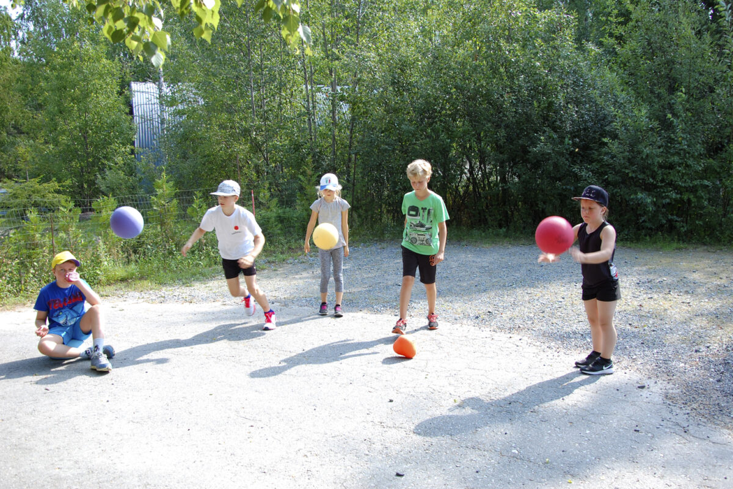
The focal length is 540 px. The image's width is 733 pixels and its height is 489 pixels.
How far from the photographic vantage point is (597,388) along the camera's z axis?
14.9 feet

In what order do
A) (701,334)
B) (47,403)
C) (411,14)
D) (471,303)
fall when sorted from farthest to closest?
(411,14) > (471,303) > (701,334) > (47,403)

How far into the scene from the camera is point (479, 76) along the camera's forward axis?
1293 cm

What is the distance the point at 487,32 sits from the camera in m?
12.9

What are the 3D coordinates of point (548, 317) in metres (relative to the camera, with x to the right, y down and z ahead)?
(2.25, 0.90, 6.68)

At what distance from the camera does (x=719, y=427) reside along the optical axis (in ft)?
12.5

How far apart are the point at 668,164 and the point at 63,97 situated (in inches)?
943

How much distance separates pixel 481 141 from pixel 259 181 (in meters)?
6.23

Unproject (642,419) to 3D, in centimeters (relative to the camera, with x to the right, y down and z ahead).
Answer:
(202, 128, 395)

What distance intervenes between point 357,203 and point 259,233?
27.1 ft

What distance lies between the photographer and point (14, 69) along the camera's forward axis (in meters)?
30.5

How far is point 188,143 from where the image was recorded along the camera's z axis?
2209 centimetres

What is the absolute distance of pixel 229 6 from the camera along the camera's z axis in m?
17.3

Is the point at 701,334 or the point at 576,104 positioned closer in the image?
the point at 701,334

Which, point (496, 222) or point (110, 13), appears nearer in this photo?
point (110, 13)

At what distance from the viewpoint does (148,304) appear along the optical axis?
26.3 ft

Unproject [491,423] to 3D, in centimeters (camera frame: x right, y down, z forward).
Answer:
(92, 131, 396)

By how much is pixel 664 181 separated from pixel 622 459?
1001 centimetres

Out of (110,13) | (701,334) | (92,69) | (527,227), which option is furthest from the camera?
(92,69)

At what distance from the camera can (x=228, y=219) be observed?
247 inches

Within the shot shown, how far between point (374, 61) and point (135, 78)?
29.8 m

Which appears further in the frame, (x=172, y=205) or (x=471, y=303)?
(x=172, y=205)

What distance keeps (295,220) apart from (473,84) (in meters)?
5.44
